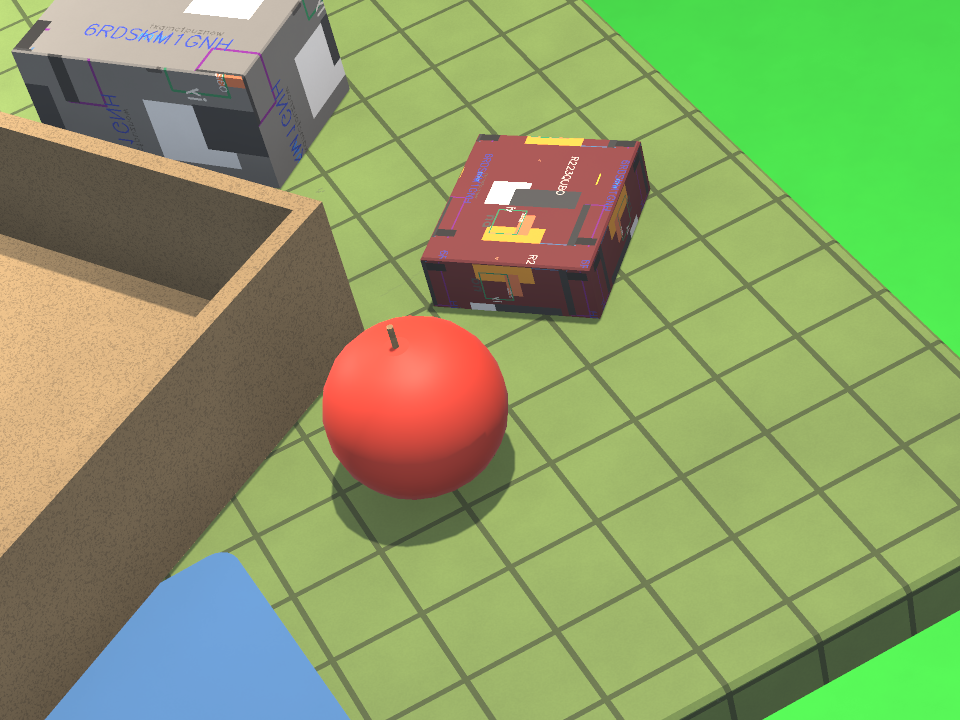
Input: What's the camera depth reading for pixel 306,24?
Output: About 1036 mm.
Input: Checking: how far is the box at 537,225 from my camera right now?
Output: About 941 mm.
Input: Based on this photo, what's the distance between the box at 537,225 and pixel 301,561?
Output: About 173 mm.
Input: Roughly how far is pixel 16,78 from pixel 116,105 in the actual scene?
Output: About 123 mm.
